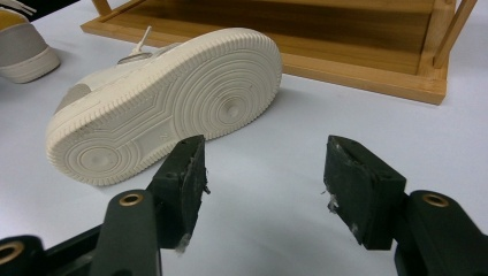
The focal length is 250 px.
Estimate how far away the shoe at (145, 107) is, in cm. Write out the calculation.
Real size: about 15.5 cm
Edges: (48, 151), (277, 49)
Apparent size = sqrt((277 - 48)^2 + (151 - 49)^2) = 251 px
Distance from the camera = focal length * real size / apparent size = 250 * 15.5 / 251 = 15.4 cm
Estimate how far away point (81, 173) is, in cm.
15.9
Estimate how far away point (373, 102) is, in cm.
19.9
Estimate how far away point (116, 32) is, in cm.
34.3
